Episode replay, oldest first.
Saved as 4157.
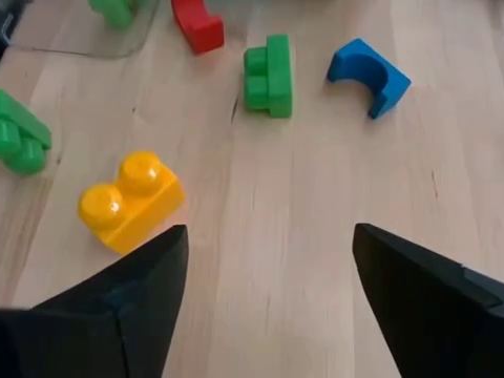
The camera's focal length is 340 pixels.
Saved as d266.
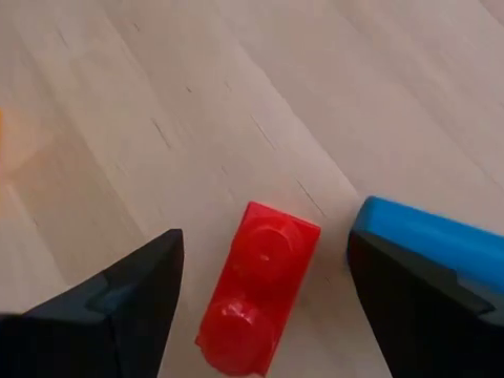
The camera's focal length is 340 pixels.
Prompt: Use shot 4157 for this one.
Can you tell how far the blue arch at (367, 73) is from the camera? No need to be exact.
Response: 30 centimetres.

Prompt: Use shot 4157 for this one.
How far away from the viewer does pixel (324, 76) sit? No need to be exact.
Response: 32 centimetres.

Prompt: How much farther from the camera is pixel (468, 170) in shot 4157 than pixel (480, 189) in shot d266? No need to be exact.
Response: 14 centimetres.

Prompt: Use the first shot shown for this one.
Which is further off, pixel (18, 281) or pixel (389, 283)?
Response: Pixel (18, 281).

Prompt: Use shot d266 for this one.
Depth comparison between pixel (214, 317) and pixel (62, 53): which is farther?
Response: Pixel (62, 53).

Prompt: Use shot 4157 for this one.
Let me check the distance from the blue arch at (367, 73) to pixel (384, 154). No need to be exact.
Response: 7 centimetres.

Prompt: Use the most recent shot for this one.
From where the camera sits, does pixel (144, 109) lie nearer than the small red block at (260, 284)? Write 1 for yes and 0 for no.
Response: 0

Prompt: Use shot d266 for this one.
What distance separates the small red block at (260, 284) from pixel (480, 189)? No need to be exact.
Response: 10 centimetres.

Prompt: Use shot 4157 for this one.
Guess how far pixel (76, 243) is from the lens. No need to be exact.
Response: 25 centimetres.

